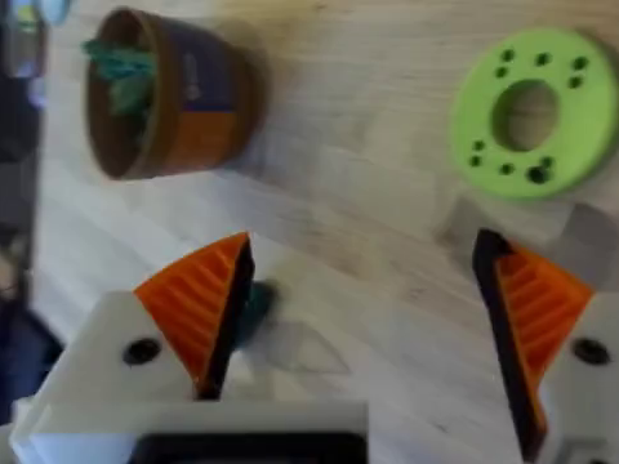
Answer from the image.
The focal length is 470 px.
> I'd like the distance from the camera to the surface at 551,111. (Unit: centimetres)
The depth is 24.4 centimetres.
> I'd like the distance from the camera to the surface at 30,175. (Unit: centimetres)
The depth is 110.7 centimetres.
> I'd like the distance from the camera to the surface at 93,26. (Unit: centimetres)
The depth is 66.8 centimetres.
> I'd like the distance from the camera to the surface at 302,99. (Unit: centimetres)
The depth is 38.5 centimetres.
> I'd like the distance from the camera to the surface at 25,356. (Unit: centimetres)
The depth is 95.9 centimetres.
